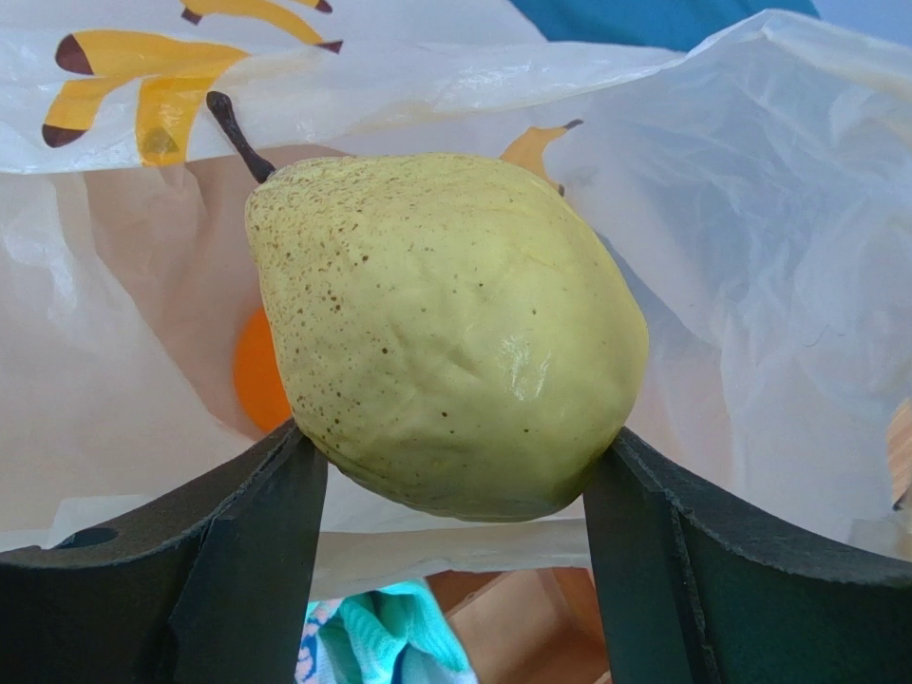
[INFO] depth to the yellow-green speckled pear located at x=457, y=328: 4 inches
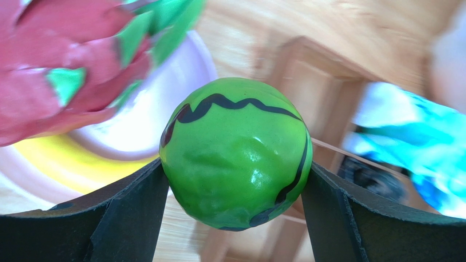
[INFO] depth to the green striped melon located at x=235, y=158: 4 inches
